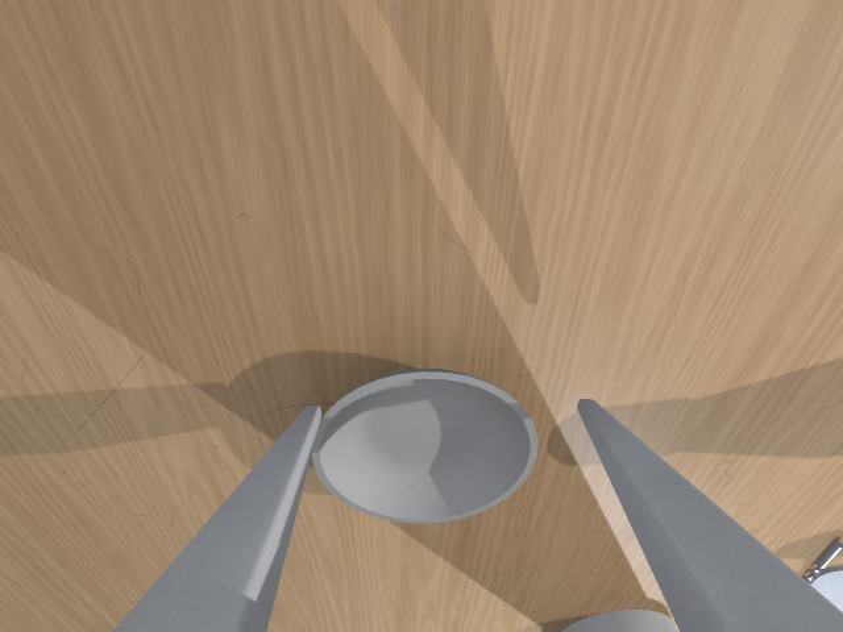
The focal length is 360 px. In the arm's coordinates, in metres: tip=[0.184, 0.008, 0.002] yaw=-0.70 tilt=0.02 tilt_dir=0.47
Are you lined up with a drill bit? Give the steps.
Drill bit: pixel (825, 561)
Going straight down, the gripper lands at: (446, 381)
Offset right in the image ≈ 0.238 m
Offset up in the image ≈ -0.157 m
Image right, in the arm's axes = (cos(yaw), sin(yaw)) = (cos(-0.70), sin(-0.70)) = (0.765, -0.644)
Image up, in the arm's axes = (-sin(yaw), cos(yaw)) = (0.644, 0.765)
Move = offset right · image right + offset up · image up = 0.238 · (0.765, -0.644) + (-0.157) · (0.644, 0.765) = (0.081, -0.273) m
Goal = tip + move = (0.184, 0.008) + (0.081, -0.273) = (0.265, -0.265) m
Distance to move = √(0.081² + (-0.273)²) = 0.285 m
Lined up (within 0.02 m)? 0.285 ≥ 0.02, so no
